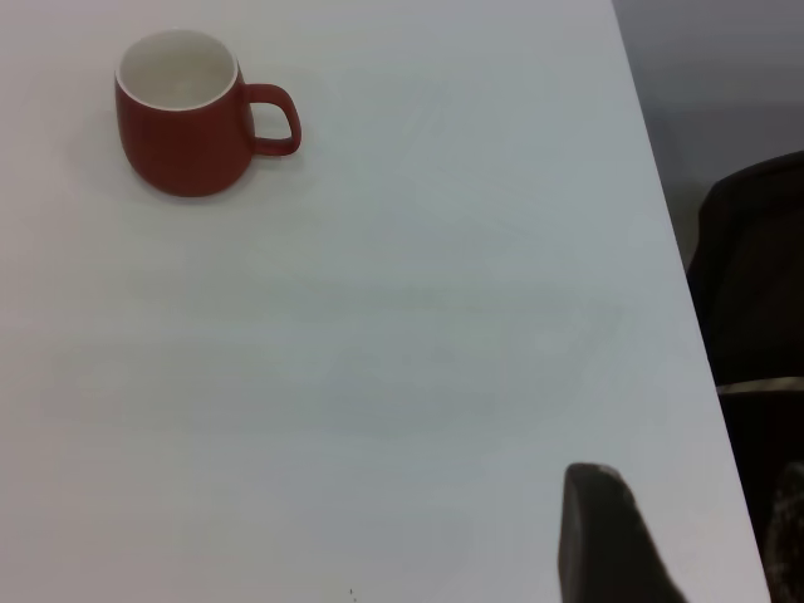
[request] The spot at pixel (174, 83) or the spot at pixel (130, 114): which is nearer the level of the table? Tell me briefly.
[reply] It's the spot at pixel (174, 83).
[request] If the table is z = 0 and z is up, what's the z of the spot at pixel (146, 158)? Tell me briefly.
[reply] Its height is 40 mm.
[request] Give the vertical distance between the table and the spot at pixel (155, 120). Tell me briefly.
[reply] Its height is 82 mm.
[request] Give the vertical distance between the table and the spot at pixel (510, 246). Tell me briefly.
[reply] Its height is 0 mm.
